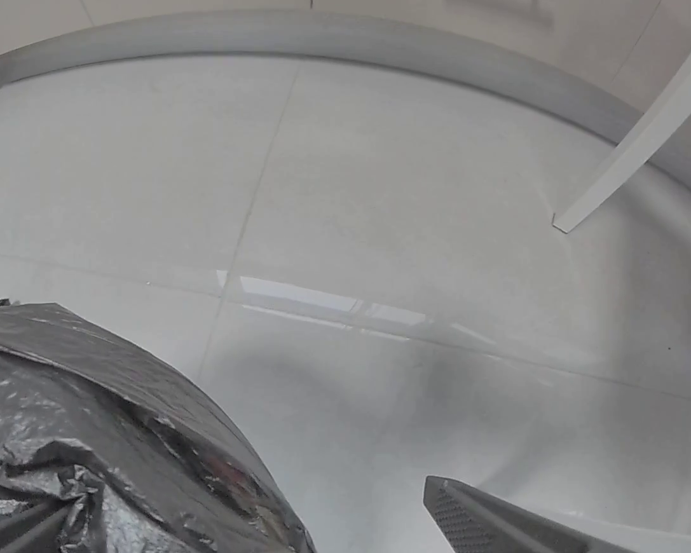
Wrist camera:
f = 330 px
Operator: Q: distance between the point at column 412, row 442 and the point at column 19, row 206 in centimetres?
Robot: 62.9
Operator: From where this photo was taken, how far away is the point at column 19, row 206 in centimetres?
Robot: 34.7
Operator: hey which is further back, the point at column 412, row 442 or the point at column 51, row 205
Robot: point at column 51, row 205
Operator: Is the point at column 418, row 175 out past 20 cm from the camera? Answer yes or no.
Robot: yes
Operator: Tell me how far it is between the point at column 412, row 245 and the point at column 405, row 400. Give it in centimetres.
Robot: 17.3
